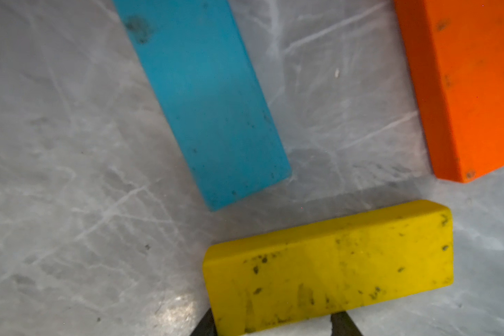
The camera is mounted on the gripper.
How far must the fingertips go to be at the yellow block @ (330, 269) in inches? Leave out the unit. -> 1.3
